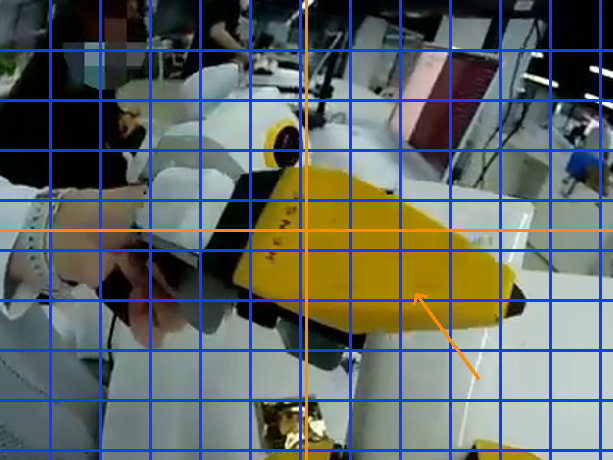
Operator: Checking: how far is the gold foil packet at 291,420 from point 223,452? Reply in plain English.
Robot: Between the gold foil packet at 291,420 and point 223,452, the distance is 0.074 metres.
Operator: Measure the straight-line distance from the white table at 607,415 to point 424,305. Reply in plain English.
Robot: Point 424,305 lies at a distance from the white table at 607,415 of about 0.505 metres.
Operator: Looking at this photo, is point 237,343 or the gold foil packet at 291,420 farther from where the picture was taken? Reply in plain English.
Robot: Looking at point 237,343 and the gold foil packet at 291,420, the one further back is point 237,343.
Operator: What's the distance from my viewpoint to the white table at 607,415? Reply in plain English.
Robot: The depth of the white table at 607,415 is 0.312 metres.
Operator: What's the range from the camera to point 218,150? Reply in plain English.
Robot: From the lens, point 218,150 is about 0.146 metres away.
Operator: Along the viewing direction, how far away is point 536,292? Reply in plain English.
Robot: The depth of point 536,292 is 0.585 metres.
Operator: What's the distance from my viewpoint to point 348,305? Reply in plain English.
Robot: From the lens, point 348,305 is about 0.080 metres away.
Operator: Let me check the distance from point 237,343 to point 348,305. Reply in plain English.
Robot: Point 237,343 and point 348,305 sit about 0.334 metres from each other.
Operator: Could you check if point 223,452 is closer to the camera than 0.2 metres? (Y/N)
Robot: N
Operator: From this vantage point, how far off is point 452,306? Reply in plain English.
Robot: Looking through the camera, point 452,306 is about 0.071 metres away.
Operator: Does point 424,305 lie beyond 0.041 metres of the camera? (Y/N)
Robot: Y
